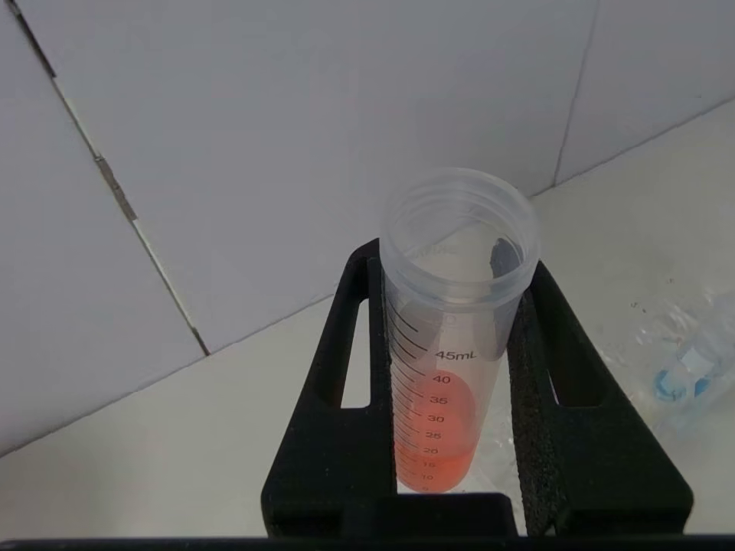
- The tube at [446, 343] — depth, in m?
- Maybe 0.106 metres.
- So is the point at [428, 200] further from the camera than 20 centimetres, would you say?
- no
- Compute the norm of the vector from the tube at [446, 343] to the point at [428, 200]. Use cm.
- Roughly 3.4 centimetres in a straight line.
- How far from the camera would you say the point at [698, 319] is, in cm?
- About 40.6 centimetres.
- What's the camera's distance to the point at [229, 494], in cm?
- Looks like 35.3 centimetres.
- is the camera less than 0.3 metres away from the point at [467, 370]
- yes
